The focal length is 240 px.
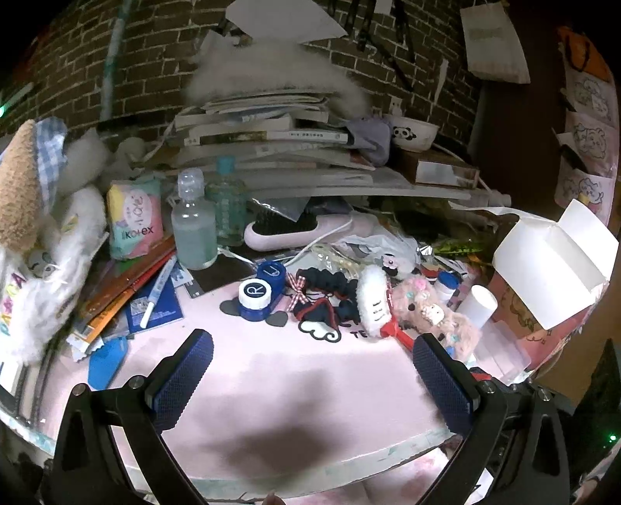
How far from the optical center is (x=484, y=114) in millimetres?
565

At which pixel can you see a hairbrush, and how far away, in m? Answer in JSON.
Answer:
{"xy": [295, 229], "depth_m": 0.300}

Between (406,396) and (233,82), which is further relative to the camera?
(233,82)

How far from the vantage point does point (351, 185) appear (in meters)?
0.331

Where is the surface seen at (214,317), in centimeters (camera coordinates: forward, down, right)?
(20.6, 4.9, -8.9)

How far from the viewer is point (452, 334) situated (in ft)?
0.607

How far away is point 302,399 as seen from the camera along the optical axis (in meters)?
0.160

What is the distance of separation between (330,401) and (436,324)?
0.389ft

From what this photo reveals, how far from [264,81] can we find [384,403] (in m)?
0.488

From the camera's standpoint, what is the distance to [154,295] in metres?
0.196

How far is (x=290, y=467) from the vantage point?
115mm

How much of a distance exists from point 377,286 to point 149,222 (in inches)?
10.43

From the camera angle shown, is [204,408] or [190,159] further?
[190,159]

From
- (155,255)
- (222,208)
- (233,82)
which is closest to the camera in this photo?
(155,255)

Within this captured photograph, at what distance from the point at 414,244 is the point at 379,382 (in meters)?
0.259

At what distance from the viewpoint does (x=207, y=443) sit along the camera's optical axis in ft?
0.382

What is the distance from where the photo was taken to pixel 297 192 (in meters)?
0.310

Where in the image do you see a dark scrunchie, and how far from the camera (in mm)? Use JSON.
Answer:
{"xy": [330, 286], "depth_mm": 246}

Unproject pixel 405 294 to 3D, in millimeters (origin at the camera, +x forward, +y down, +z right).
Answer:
(225, 29, 96)
